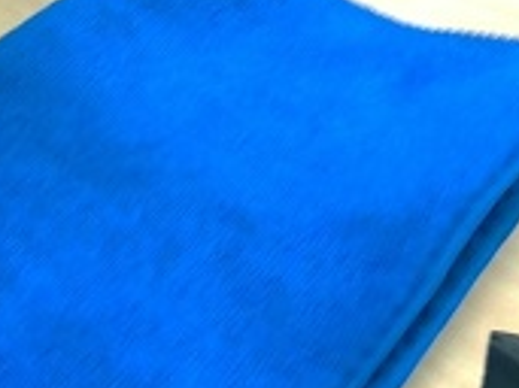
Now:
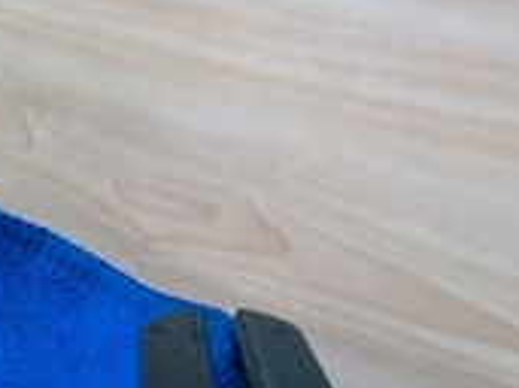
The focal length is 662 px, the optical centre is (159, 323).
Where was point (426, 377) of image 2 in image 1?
out of view
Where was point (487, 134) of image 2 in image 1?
out of view
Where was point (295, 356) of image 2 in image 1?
on the gripper
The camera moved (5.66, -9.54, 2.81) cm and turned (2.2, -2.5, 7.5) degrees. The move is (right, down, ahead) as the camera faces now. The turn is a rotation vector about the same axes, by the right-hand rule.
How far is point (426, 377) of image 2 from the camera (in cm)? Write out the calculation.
Same point in image 1: out of view, so can't triangulate
Depth ≈ 16.0 cm
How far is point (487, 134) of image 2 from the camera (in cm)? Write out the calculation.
Same point in image 1: out of view, so can't triangulate
Depth ≈ 19.7 cm
